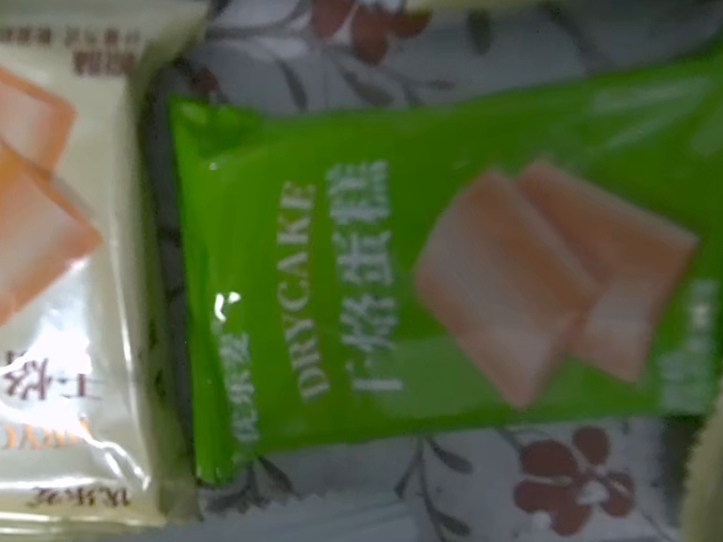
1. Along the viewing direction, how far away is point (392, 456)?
11.0 cm
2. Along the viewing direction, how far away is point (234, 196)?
8.6 cm
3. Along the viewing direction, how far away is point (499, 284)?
9.1 cm
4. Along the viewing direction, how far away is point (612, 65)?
10.2 cm
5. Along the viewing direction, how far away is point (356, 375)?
9.1 cm
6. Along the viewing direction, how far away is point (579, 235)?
9.1 cm
